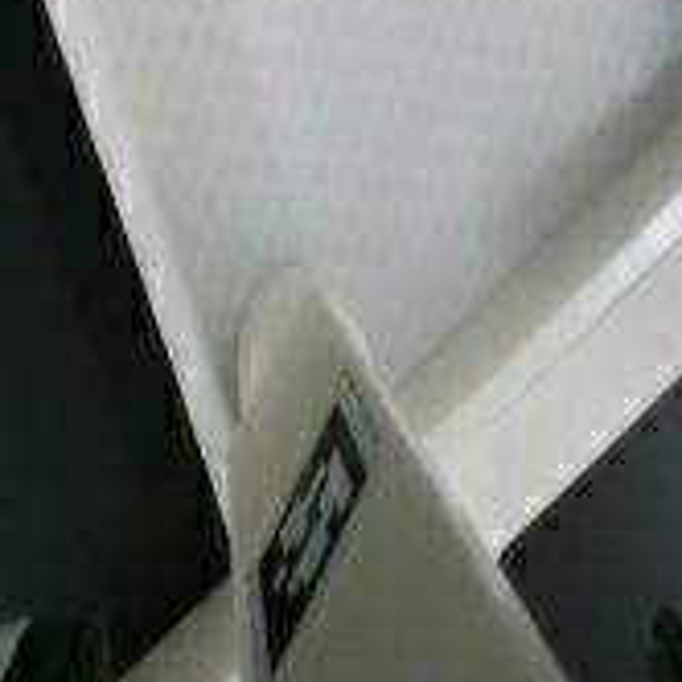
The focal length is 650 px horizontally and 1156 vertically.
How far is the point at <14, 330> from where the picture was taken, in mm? Approximately 170 mm.
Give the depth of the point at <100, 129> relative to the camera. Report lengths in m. Around 0.142 m.
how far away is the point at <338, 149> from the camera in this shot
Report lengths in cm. The depth is 18.2 cm.
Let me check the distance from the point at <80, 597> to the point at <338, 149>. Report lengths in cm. I'd say 10.2 cm.
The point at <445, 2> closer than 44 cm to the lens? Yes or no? Yes.
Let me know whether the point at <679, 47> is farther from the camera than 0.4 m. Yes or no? No.
